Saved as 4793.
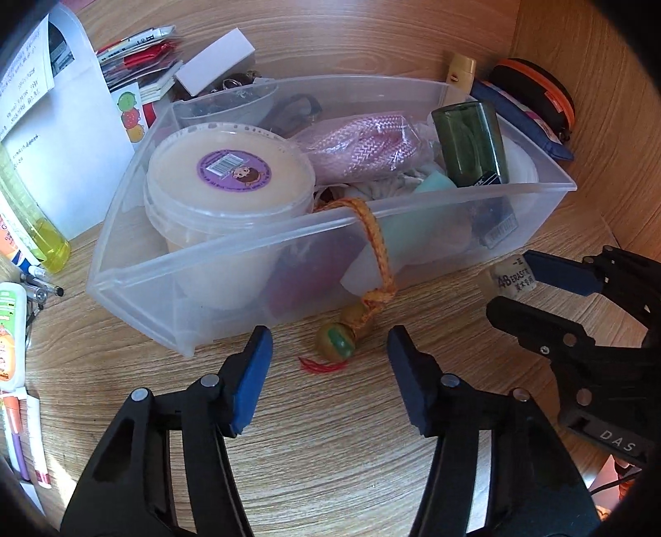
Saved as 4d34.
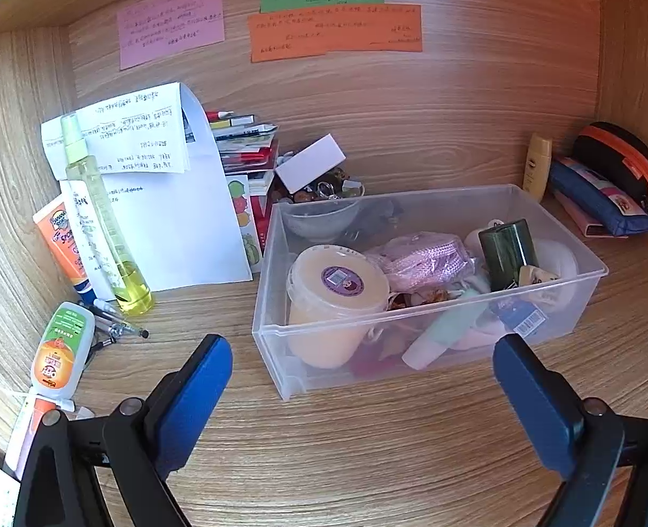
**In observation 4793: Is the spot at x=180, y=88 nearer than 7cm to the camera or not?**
No.

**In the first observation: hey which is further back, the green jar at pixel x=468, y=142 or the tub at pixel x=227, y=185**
The green jar.

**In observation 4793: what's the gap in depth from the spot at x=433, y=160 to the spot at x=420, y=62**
Roughly 13.4cm.

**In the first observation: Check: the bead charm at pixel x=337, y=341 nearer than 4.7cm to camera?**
No.

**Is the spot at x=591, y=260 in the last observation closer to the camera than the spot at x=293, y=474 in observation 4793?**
No.

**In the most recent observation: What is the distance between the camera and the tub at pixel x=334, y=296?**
Roughly 19.9cm.

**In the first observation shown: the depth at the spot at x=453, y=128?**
Roughly 11.5cm.

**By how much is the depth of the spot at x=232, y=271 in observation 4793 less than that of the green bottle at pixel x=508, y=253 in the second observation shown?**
14.5cm.

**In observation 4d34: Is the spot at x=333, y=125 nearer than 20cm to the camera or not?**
No.

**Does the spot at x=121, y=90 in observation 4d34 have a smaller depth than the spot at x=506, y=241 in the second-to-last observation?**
No.

